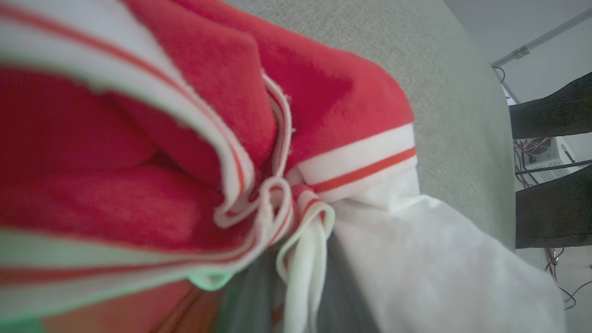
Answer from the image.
The range from the camera to point x=336, y=28 is 5 in.
In camera coordinates, point x=393, y=16 has a depth of 7 in.
The difference in camera distance, point x=398, y=27 minus point x=298, y=27, is 2 in.
As for point x=392, y=19 and point x=351, y=24, the farther away is point x=392, y=19.
